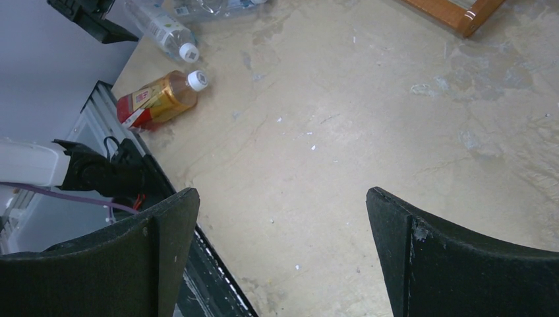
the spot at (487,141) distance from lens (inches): 12
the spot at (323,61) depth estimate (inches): 16
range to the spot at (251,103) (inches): 18
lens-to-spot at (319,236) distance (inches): 15
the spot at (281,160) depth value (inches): 17
